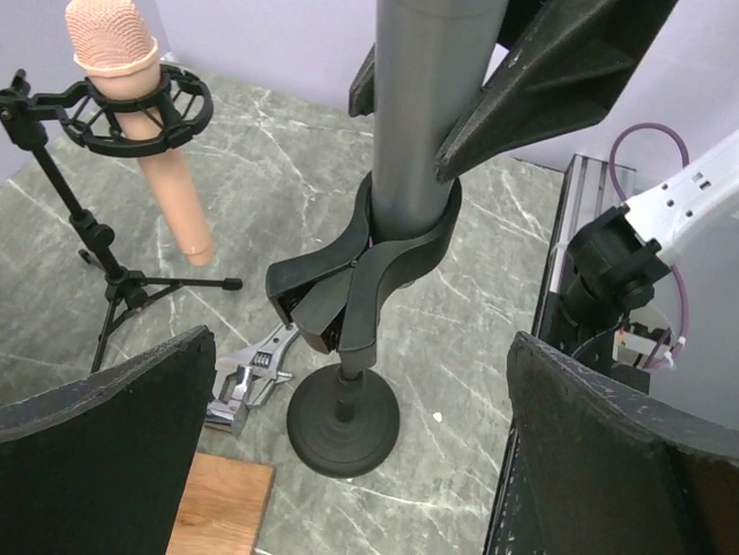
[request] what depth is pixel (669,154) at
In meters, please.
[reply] 0.700 m
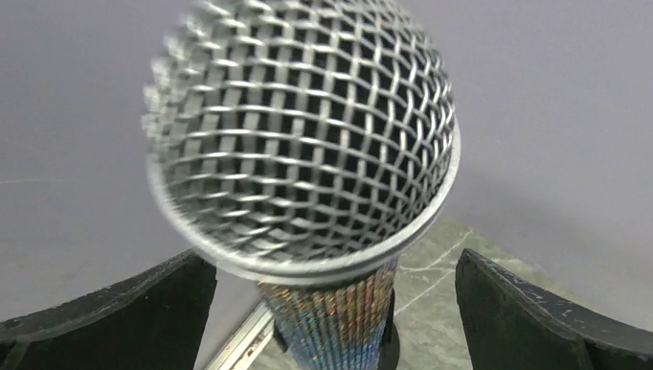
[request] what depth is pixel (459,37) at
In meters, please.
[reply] 0.340 m
